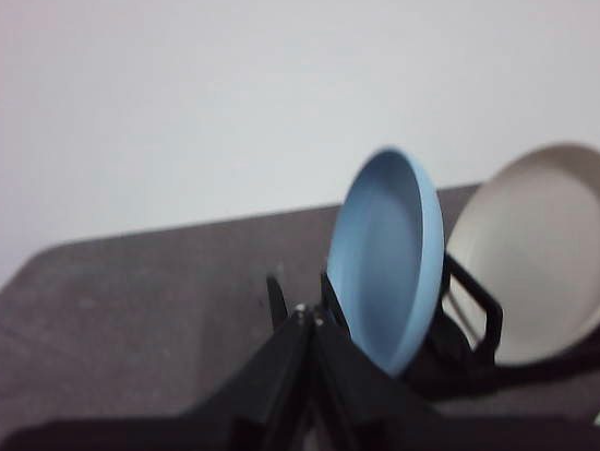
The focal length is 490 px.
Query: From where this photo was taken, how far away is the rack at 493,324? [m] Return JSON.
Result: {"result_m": 0.382}
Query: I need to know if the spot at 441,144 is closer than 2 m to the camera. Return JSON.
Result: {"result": true}
